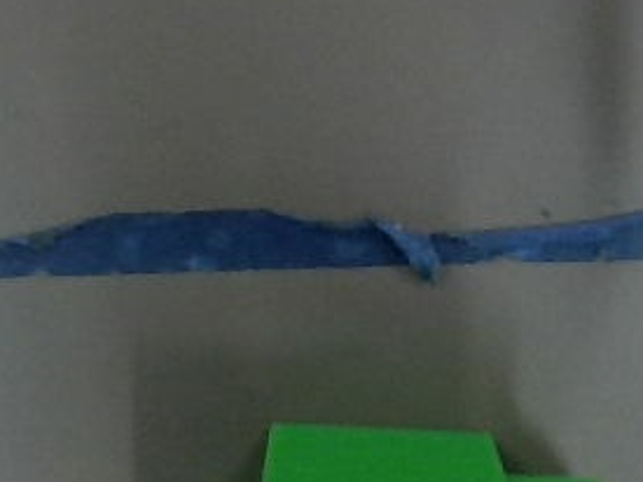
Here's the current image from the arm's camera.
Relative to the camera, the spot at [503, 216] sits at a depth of 17.5 centimetres.
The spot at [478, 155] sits 17.2 centimetres from the camera.
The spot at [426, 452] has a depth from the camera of 17.1 centimetres.
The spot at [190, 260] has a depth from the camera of 17.7 centimetres.
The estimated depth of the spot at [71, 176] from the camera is 17.5 centimetres.
